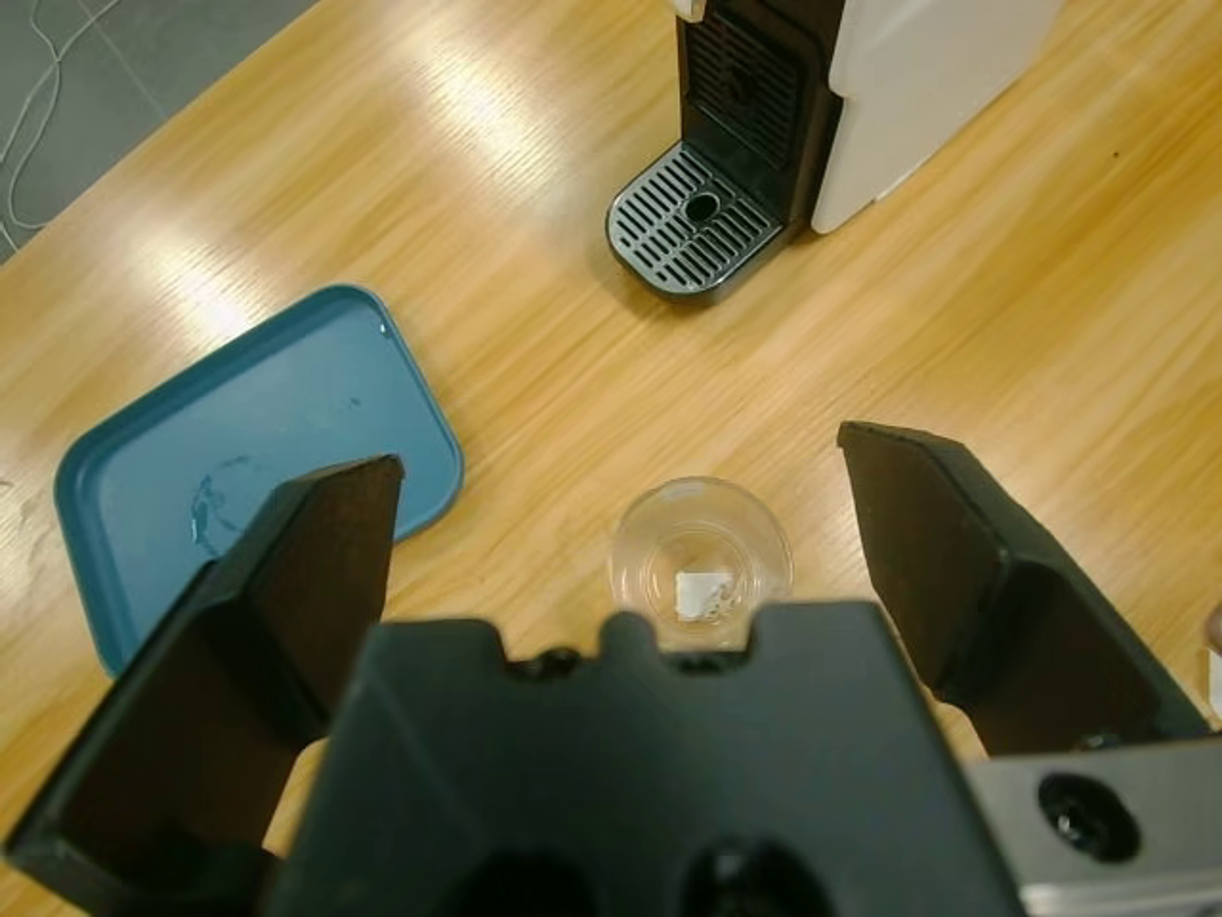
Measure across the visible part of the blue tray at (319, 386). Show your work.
True size ≈ 23.6 cm
Edge pixels: (72, 559), (425, 382)
Size in the image = √((425 - 72)² + (559 - 382)²) = 395 px
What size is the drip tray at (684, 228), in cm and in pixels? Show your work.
True size ≈ 7.4 cm
Edge pixels: (639, 273), (731, 181)
Size in the image = √((731 - 639)² + (273 - 181)²) = 130 px
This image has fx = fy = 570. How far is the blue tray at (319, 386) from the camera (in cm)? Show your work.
Distance from the camera = focal length · true size / size in the image = 570 · 23.6 / 395 = 34.1 cm
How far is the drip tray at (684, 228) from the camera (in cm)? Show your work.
Distance from the camera = focal length · true size / size in the image = 570 · 7.4 / 130 = 32.4 cm
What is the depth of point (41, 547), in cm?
35.0
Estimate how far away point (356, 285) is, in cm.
34.8
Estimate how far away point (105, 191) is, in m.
0.413
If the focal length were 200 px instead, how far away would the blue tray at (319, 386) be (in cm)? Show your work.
Distance from the camera = focal length · true size / size in the image = 200 · 23.6 / 395 = 11.9 cm
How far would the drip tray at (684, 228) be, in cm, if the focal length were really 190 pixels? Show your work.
Distance from the camera = focal length · true size / size in the image = 190 · 7.4 / 130 = 10.8 cm
